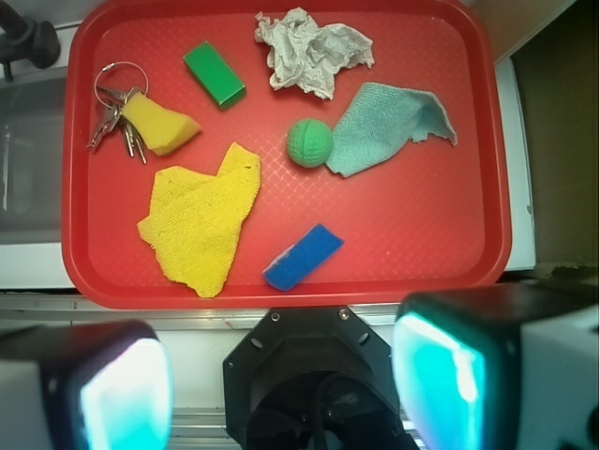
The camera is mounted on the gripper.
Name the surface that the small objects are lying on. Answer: A red plastic tray
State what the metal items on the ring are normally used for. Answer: They are keys, normally used to open and close locks.
I'd like the distance from the camera to the blue sponge seen at [302, 256]. Answer: about 27.0 cm
What's the distance to the green block seen at [214, 74] from the camera position? Answer: about 28.0 cm
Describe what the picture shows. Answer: A red tray holds a set of keys, yellow and blue-green cloths, a green ball, crumpled paper and a few small colored blocks, with a dark gripper at the bottom of the view.
How far away does the spot at pixel [133, 143] sit from the point where this was shot? Answer: about 28.7 cm
